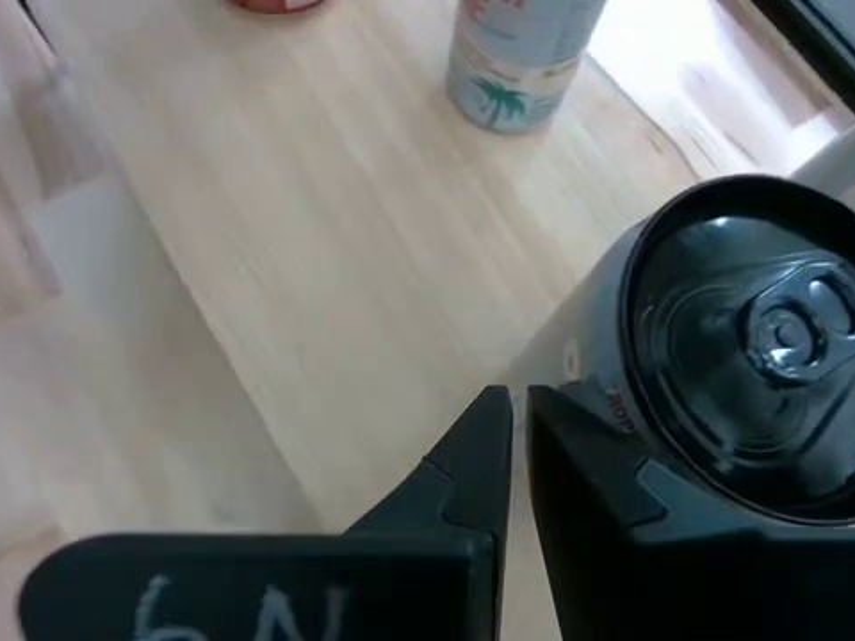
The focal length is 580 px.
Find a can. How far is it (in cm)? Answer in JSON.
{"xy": [519, 47], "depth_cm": 22.1}
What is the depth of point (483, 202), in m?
0.263
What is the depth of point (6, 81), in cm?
29.5
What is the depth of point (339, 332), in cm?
23.5
